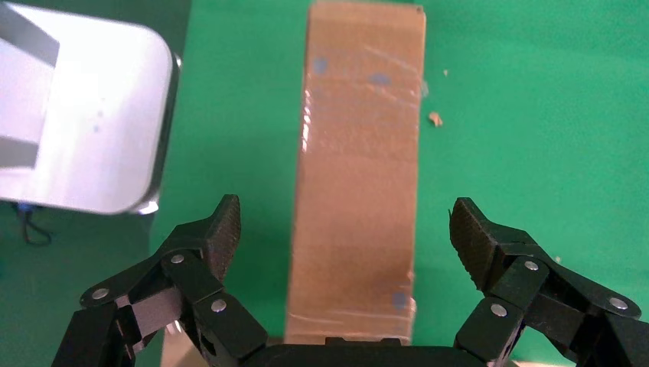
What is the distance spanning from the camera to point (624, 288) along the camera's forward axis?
39.3 cm

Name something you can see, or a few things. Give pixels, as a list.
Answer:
- box [359, 167]
